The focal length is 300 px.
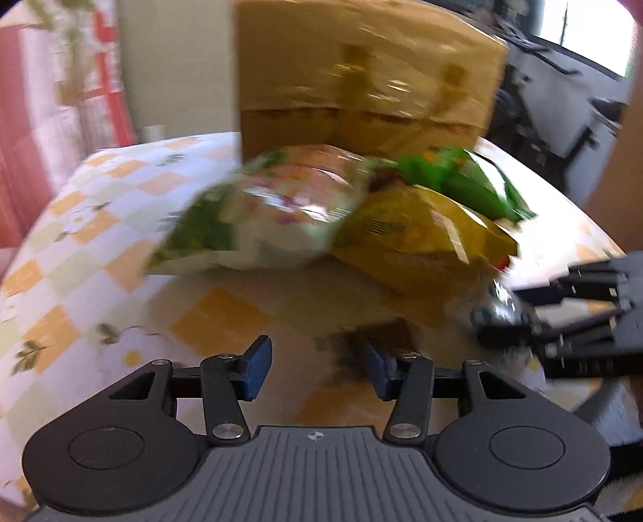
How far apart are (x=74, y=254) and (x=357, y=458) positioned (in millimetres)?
309

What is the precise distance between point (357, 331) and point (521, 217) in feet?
0.548

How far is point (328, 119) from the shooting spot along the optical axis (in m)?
0.270

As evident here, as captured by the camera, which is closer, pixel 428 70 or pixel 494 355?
pixel 494 355

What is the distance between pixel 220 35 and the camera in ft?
3.323

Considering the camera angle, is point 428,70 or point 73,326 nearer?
point 73,326

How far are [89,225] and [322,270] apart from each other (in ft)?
0.862

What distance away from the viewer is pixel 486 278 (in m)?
0.176

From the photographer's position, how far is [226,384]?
8.1 cm

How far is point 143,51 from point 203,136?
1065 millimetres

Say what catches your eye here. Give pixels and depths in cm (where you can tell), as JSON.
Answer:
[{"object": "taped cardboard box", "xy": [361, 80], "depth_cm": 24.3}, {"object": "checked table", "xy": [80, 261], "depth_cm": 22.2}, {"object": "small brown packet", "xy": [381, 335]}, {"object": "exercise bike", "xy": [514, 110], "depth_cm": 122.6}, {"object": "green-and-white bag", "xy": [261, 213], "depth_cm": 15.6}, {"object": "yellow bag", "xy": [422, 237], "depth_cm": 17.1}]

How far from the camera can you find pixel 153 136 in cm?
94.2

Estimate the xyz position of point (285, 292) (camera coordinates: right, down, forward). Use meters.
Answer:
(-0.022, 0.015, 0.215)

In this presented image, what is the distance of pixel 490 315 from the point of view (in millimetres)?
174

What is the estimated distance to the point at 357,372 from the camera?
0.570 feet

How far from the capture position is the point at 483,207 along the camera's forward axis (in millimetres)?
209

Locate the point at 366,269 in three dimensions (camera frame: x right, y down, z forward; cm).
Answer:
(3.4, -0.2, 20.9)

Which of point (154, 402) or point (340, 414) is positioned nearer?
point (154, 402)
